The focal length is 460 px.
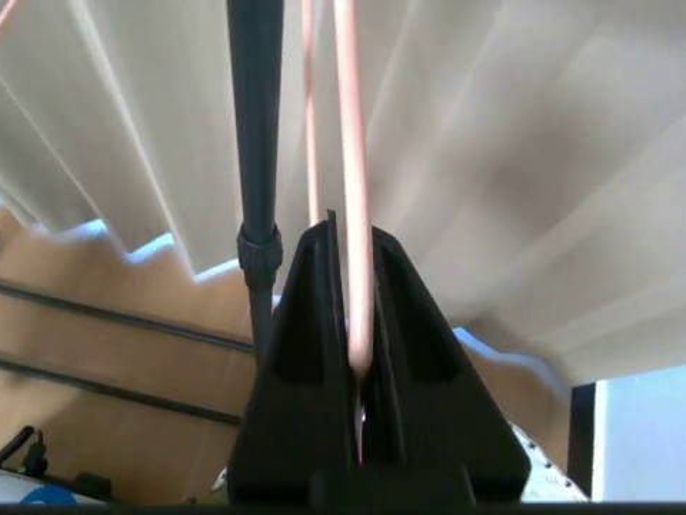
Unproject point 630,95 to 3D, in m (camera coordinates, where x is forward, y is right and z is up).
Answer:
(0.493, 0.294, 0.166)

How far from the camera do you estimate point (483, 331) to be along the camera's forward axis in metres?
1.100

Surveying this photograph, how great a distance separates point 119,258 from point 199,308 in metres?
0.231

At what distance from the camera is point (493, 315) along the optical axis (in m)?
1.036

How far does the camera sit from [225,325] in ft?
3.497

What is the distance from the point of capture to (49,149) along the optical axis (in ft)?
2.462

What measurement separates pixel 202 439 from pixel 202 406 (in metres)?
0.068

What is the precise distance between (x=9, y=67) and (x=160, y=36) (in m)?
0.238

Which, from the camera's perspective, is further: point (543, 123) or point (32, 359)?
point (32, 359)

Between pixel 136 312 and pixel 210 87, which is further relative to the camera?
pixel 136 312

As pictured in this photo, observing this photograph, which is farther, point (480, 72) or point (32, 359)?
point (32, 359)

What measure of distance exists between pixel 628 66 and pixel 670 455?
2.359 feet

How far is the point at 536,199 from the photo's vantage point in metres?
0.693

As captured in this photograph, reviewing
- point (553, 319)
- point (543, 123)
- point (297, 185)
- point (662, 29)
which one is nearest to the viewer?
point (662, 29)

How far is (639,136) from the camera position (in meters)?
0.547

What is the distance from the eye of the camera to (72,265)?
1055 millimetres

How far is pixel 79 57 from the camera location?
529 mm

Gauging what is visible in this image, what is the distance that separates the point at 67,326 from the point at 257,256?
2.961ft

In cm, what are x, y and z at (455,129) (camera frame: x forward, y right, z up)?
(57.0, 13.4, 15.4)

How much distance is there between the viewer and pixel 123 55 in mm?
528

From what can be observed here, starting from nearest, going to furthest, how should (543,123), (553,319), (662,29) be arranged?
1. (662,29)
2. (543,123)
3. (553,319)

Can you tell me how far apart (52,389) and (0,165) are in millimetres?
482

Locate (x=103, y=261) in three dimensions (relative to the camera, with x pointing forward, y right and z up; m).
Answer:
(1.070, -0.568, -0.009)
